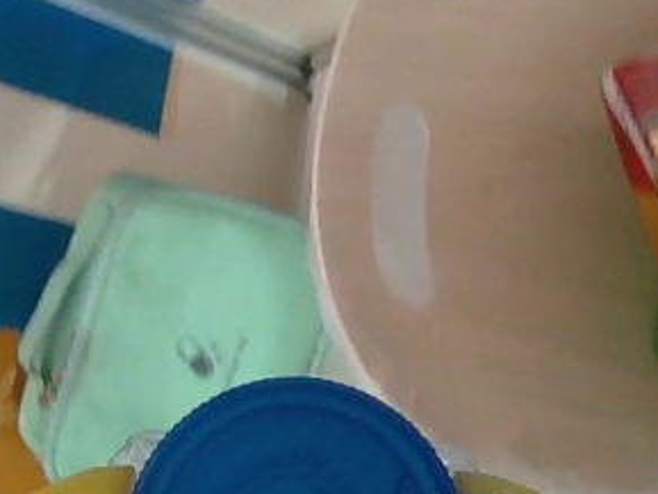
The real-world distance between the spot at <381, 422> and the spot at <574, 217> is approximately 34.6 cm.
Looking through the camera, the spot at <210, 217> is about 70.6 cm away.
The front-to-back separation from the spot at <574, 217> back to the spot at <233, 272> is 31.4 cm.
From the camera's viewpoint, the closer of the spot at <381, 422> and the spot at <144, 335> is the spot at <381, 422>.
